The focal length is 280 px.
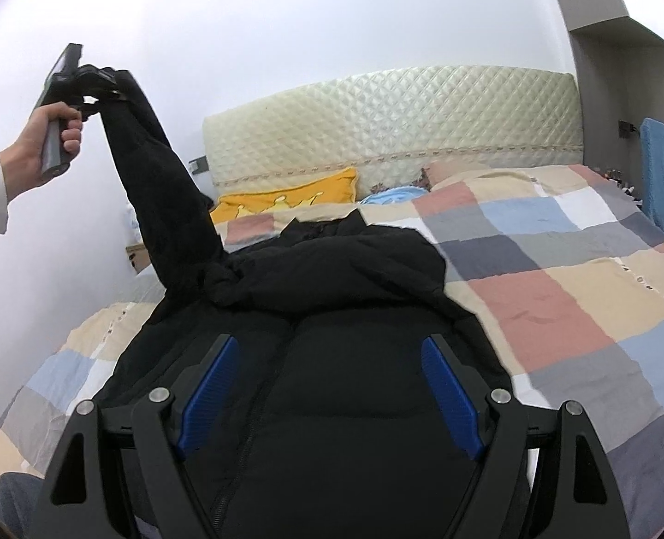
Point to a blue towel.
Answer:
(662, 176)

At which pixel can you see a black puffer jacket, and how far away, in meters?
(333, 309), 0.417 meters

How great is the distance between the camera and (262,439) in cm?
23.4

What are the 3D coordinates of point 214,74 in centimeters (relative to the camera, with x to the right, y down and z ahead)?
(-58.3, -96.5, 107.1)

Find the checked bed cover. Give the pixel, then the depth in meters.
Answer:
(563, 291), 0.388 meters

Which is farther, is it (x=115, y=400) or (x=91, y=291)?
(x=91, y=291)

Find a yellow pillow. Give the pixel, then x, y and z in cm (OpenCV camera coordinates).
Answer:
(287,199), at (-16.4, -25.6, 100.5)

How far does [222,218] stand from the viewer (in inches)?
39.11

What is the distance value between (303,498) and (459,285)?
0.434 metres

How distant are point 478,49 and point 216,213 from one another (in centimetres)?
130.7

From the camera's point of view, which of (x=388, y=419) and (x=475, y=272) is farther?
(x=475, y=272)

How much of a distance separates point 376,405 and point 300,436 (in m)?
0.080

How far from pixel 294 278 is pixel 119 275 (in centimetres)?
125.5

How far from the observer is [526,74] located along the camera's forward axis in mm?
722

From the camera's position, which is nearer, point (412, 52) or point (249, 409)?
point (249, 409)

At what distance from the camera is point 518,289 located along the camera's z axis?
43.1 cm

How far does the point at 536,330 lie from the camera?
0.339 meters

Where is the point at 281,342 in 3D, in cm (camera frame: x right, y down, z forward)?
(-7.0, 10.3, 38.7)

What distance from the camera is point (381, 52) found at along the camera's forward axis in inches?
35.63

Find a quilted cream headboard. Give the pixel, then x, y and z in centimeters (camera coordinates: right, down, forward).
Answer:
[393, 116], at (23.8, -59.2, 96.6)

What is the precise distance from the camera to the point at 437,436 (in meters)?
0.212

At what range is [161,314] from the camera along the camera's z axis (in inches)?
19.14
